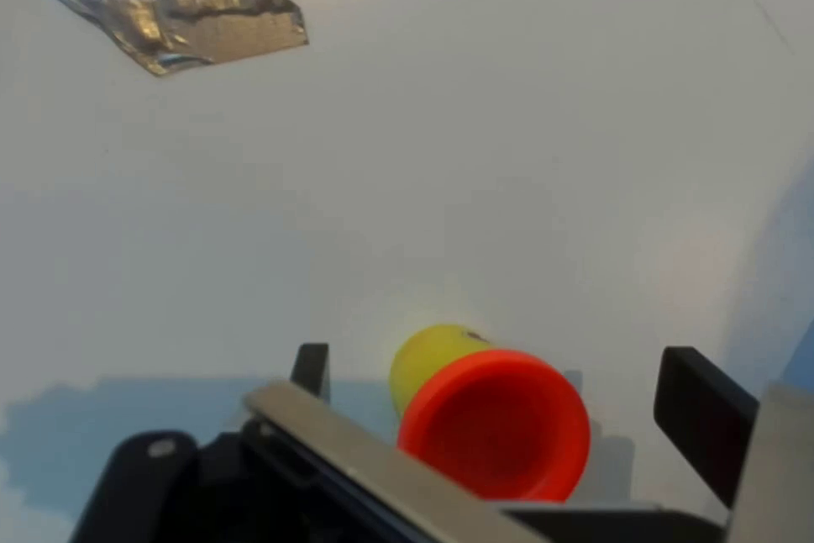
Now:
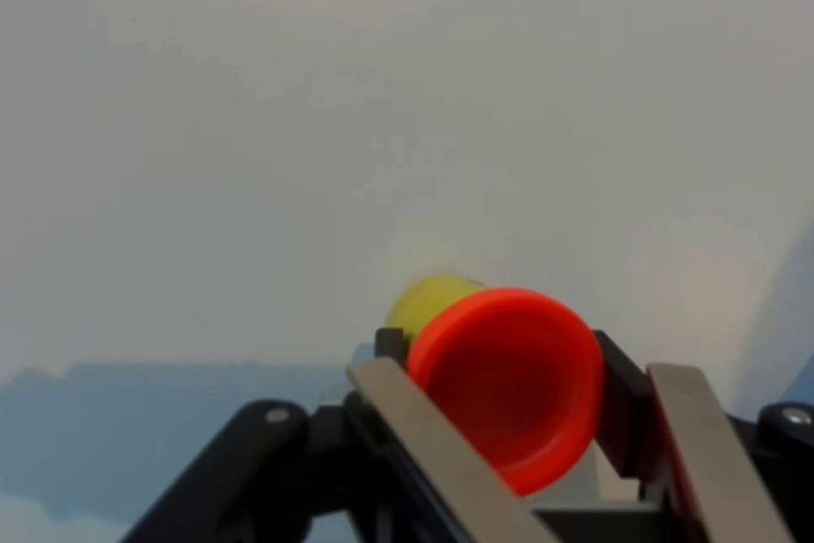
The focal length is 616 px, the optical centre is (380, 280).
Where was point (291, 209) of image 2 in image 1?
[273, 300]
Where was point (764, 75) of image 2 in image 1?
[701, 117]
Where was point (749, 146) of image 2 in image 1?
[697, 184]
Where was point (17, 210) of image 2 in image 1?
[18, 336]
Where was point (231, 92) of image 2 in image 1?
[204, 201]
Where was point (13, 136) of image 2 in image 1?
[6, 269]
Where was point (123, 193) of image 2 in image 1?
[115, 307]
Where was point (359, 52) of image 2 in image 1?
[319, 149]
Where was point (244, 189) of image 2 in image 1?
[227, 288]
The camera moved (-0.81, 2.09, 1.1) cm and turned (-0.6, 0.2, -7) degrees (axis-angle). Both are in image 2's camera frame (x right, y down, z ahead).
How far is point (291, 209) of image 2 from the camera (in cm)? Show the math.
Match in image 1: (273, 300)
Lens distortion: small
Corrected for the turn = (273, 300) rotated by (0.6, -0.2, 7) degrees = (270, 280)
Disparity in y = 280 − 209 = 71 px
Pixels from centre = 280 − 280 = 0 px
Depth = (focal length × move down − pixels from centre × move ahead) / disparity = (616 × 2.09 − 0 × 1.1) / 71 = (1287.44 − 0) / 71 = 1287.44 / 71 = 18.1 cm
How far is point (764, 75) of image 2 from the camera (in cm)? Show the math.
Match in image 1: (701, 117)
Lens distortion: small
Corrected for the turn = (701, 117) rotated by (0.6, -0.2, 7) degrees = (717, 151)
Disparity in y = 151 − 75 = 76 px
Pixels from centre = 151 − 280 = -129 px
Depth = (focal length × move down − pixels from centre × move ahead) / disparity = (616 × 2.09 − (-129) × 1.1) / 76 = (1287.44 − (-141.9)) / 76 = 1429.34 / 76 = 18.8 cm
